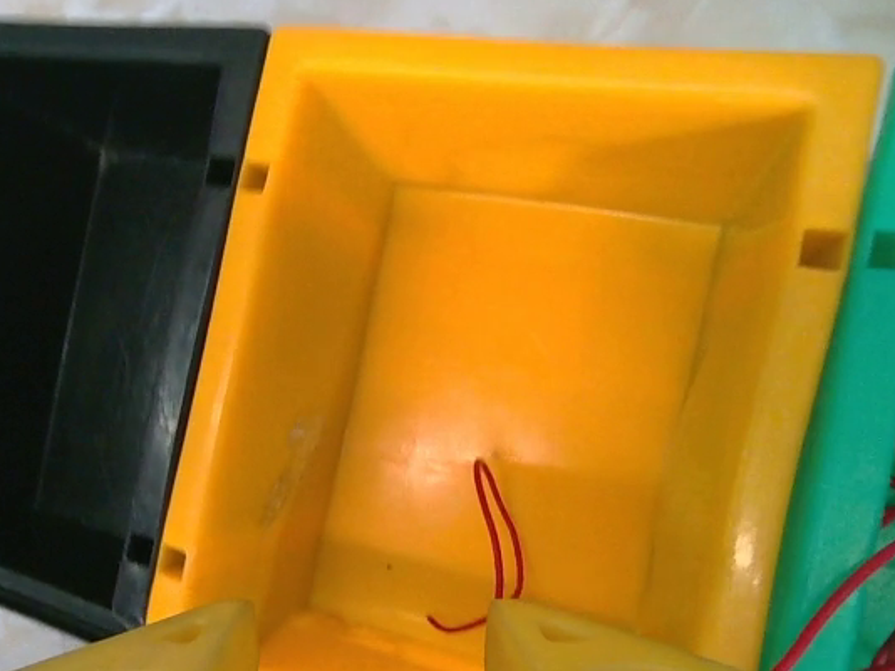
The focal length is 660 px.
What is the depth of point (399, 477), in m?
0.211
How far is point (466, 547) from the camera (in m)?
0.204
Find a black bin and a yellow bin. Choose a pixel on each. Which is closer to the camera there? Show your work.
Black bin: at (56, 165), depth ≈ 23.3 cm
Yellow bin: at (555, 265), depth ≈ 19.9 cm
Compare the depths: 19.9 < 23.3
Closer to the camera: yellow bin
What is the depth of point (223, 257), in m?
0.149
